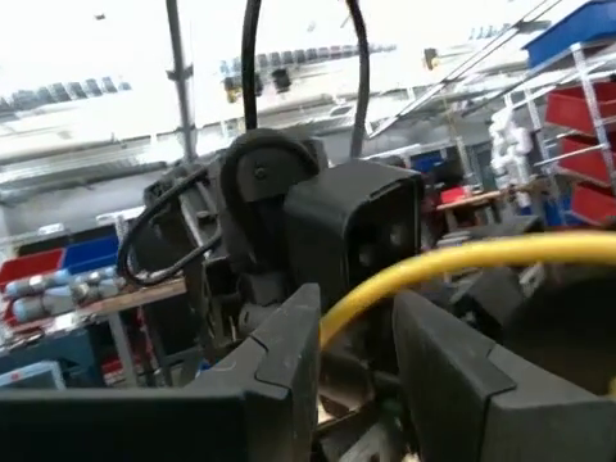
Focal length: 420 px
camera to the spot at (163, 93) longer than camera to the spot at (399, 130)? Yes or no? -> No
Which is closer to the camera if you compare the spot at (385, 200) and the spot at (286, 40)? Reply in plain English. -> Of the two, the spot at (385, 200) and the spot at (286, 40), the one nearest the camera is the spot at (385, 200).
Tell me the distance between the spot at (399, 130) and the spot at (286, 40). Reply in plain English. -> From the spot at (399, 130) to the spot at (286, 40) it is 1.94 m.
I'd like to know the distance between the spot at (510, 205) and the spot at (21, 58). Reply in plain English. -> In the real scene, the spot at (510, 205) and the spot at (21, 58) are separated by 4.26 m, point to point.
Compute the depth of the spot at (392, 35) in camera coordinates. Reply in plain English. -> The estimated depth of the spot at (392, 35) from the camera is 4.44 m.
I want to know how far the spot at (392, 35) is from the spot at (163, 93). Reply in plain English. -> The direct distance between the spot at (392, 35) and the spot at (163, 93) works out to 2.46 m.
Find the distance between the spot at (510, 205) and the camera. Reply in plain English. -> The distance from the camera to the spot at (510, 205) comes out to 3.55 m.
